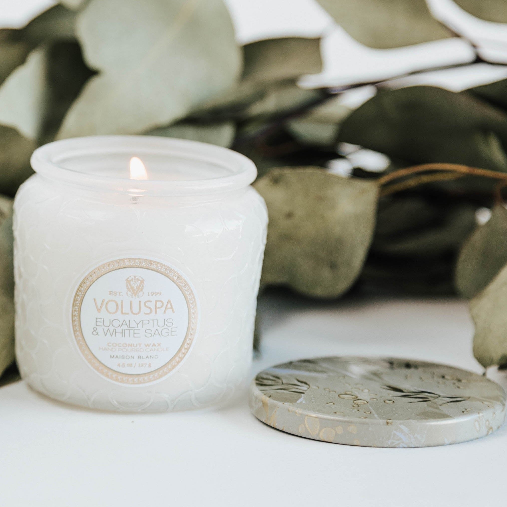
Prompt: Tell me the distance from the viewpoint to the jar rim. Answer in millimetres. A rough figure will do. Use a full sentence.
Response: Measured from the camera, the jar rim is 360 millimeters away.

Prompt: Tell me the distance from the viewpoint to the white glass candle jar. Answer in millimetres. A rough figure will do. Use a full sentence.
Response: Measured from the camera, the white glass candle jar is 317 millimeters away.

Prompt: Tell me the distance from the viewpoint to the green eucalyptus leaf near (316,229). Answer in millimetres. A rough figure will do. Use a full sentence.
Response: Measured from the camera, the green eucalyptus leaf near (316,229) is 387 millimeters away.

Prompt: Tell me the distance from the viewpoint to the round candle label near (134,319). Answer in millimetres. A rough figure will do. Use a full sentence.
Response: Measured from the camera, the round candle label near (134,319) is 319 millimeters away.

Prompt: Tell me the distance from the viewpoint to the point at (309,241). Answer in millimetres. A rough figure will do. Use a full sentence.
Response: Measured from the camera, the point at (309,241) is 388 millimeters away.

